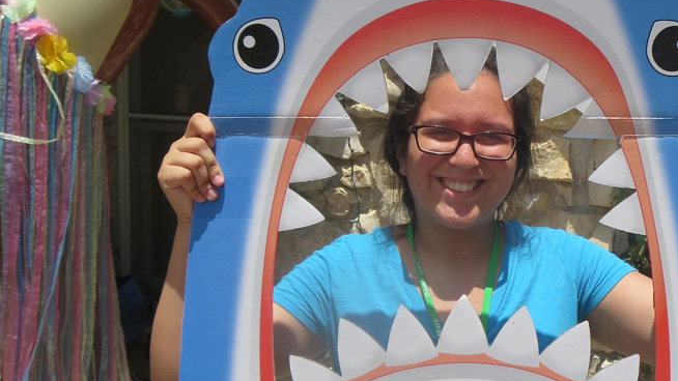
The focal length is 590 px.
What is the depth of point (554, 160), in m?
0.818
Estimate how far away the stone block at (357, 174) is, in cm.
84.9
